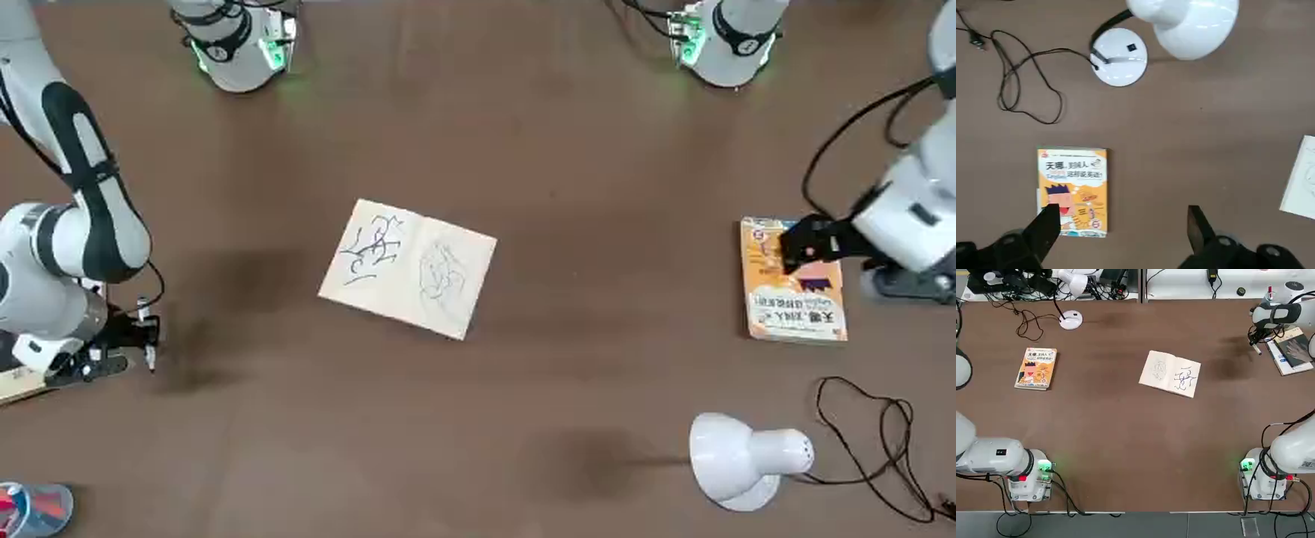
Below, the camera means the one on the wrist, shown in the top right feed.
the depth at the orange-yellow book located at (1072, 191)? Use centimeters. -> 57.1
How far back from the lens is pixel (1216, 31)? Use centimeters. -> 27.9
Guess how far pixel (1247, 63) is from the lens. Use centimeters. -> 54.4
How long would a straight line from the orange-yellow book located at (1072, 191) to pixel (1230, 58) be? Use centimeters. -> 52.8
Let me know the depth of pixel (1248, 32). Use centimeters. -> 53.5
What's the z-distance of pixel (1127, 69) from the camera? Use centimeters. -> 54.6
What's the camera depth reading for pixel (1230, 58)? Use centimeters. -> 54.4
